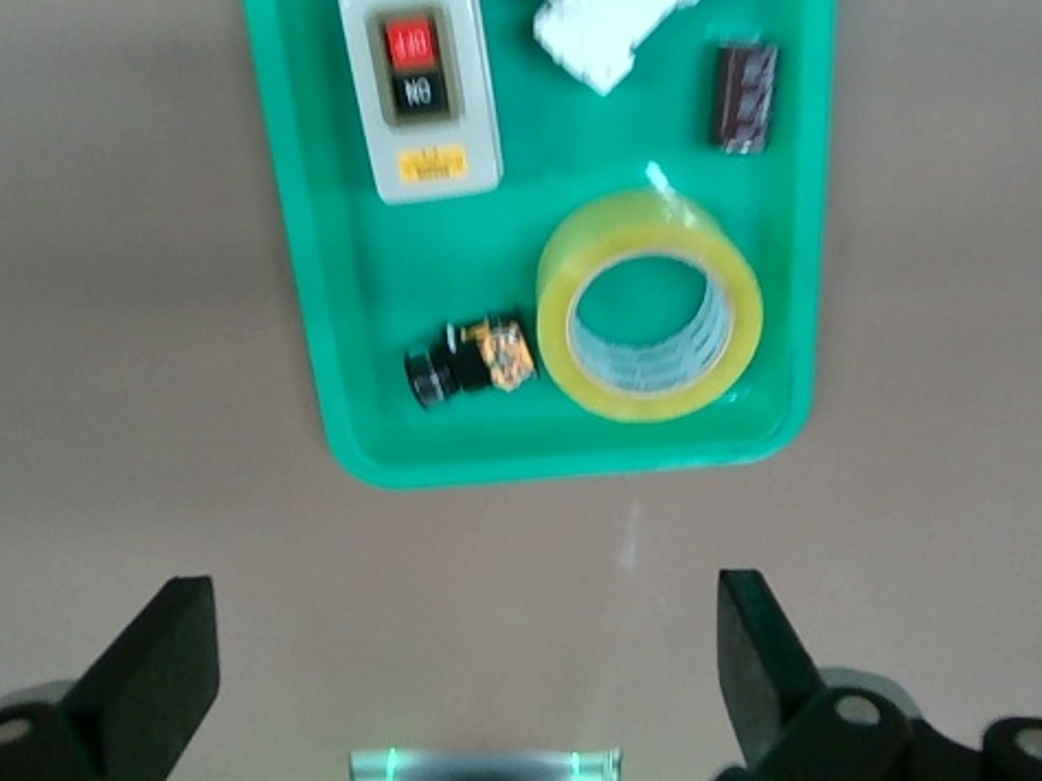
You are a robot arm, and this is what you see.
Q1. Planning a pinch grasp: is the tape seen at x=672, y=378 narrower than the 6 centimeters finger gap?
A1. no

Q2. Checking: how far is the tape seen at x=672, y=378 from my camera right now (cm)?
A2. approximately 44.3 centimeters

